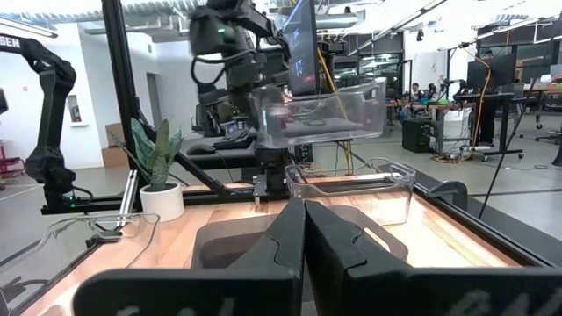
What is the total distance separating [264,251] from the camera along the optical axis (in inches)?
2.57

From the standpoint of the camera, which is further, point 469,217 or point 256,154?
point 256,154

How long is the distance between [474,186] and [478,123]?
4.379ft

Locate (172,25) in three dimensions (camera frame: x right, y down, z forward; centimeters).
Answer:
(-181.0, -229.6, 481.0)

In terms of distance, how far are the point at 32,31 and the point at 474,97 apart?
658.6 cm

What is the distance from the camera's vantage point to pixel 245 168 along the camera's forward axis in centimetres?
112.5

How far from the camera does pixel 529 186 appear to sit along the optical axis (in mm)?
2852

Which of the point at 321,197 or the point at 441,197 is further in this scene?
the point at 441,197

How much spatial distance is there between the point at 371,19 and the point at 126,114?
545.4cm

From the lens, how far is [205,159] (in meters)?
1.10

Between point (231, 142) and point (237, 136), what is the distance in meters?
0.11

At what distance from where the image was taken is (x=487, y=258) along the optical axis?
0.45 metres

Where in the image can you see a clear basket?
(325,111)

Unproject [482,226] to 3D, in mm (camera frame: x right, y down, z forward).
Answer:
(379, 123, 526)

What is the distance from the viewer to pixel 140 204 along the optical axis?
730mm

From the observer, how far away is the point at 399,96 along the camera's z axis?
5393mm

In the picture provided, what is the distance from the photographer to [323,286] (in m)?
0.08

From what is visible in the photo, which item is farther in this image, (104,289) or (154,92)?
(154,92)
